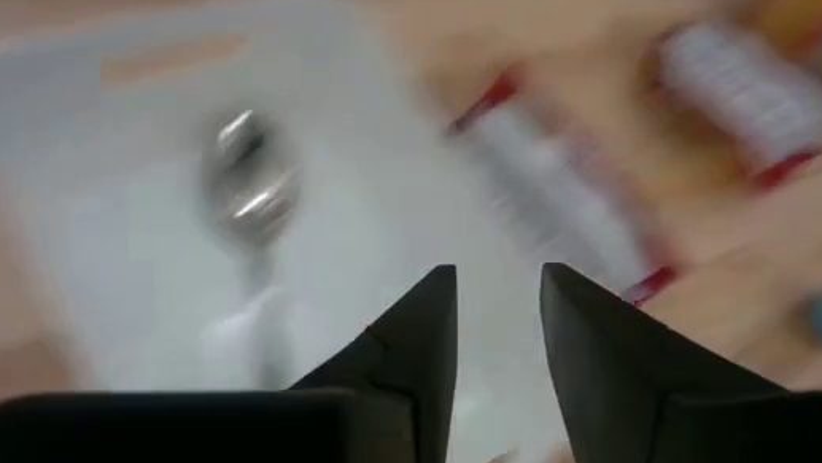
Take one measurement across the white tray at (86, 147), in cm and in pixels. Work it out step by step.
Real span ≈ 20.1 cm
Opposite edges: (72, 361), (458, 151)
Apparent span = √((458 - 72)² + (361 - 151)²) = 439 px
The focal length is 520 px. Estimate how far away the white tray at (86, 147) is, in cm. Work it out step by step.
Depth = focal length × real span / apparent span = 520 × 20.1 / 439 = 23.8 cm
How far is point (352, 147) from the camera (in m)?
0.277
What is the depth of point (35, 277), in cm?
20.1
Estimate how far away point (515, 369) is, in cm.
25.7
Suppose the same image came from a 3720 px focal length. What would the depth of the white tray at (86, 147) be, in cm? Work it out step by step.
Depth = focal length × real span / apparent span = 3720 × 20.1 / 439 = 170.3 cm
